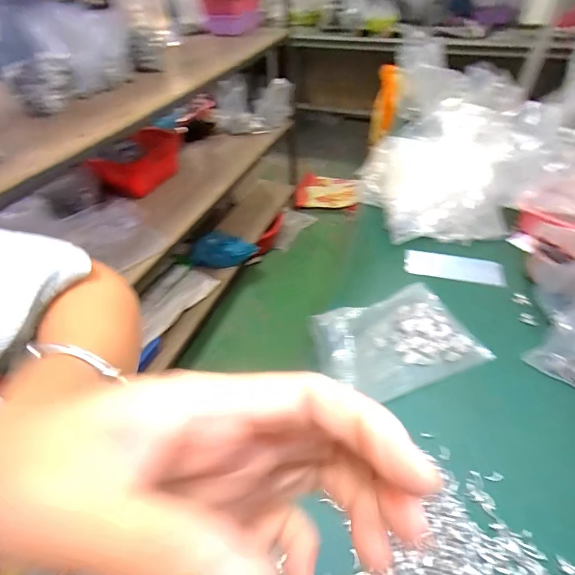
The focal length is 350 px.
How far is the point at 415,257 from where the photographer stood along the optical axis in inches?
30.81

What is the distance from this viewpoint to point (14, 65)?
32.93 inches

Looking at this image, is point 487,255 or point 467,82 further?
point 467,82

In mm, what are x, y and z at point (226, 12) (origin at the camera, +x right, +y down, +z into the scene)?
(-220, -997, 1253)

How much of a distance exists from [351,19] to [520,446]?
2.378 metres

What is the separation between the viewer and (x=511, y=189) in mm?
781

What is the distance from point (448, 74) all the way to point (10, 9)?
1305 millimetres

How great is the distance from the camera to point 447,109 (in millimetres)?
836

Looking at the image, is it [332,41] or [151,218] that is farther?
[332,41]

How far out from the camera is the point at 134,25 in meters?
1.071

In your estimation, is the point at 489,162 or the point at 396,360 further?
the point at 489,162

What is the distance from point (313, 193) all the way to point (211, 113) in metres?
0.802

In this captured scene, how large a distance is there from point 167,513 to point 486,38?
2.549 meters

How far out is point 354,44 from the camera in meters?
2.104

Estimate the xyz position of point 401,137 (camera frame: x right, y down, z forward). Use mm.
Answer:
(311, -410, 946)

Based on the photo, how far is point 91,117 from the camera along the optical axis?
82.7cm

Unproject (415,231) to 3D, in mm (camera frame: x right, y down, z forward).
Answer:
(297, -131, 803)

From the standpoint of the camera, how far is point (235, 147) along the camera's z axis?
1.542 metres

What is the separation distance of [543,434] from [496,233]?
0.491 m

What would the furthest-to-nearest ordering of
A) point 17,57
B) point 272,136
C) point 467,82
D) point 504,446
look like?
point 272,136 > point 467,82 > point 17,57 > point 504,446

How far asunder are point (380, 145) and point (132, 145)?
3.060 ft

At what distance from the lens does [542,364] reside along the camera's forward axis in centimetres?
59.7

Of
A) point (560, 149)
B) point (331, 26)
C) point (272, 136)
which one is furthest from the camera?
point (331, 26)
